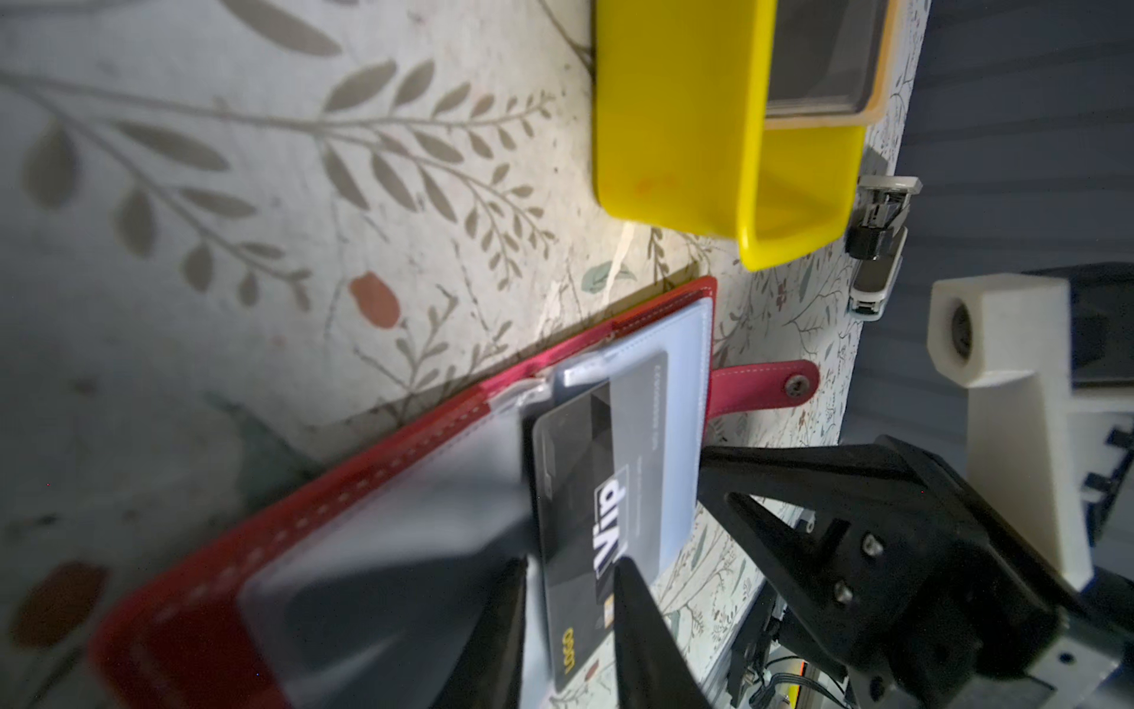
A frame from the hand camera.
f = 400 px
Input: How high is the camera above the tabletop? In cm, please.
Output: It's 6.7 cm up.
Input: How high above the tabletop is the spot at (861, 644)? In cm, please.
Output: It's 7.0 cm up.
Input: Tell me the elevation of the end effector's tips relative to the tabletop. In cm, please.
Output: The drop is 1.5 cm.
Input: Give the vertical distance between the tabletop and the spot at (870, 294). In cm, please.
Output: It's 1.8 cm up.
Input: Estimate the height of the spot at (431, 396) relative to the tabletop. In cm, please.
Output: Its height is 0.0 cm.
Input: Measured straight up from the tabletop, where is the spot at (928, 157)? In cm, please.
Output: Its height is 2.3 cm.
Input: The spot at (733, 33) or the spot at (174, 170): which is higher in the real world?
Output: It's the spot at (733, 33).
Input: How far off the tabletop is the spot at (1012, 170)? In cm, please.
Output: It's 9.7 cm up.
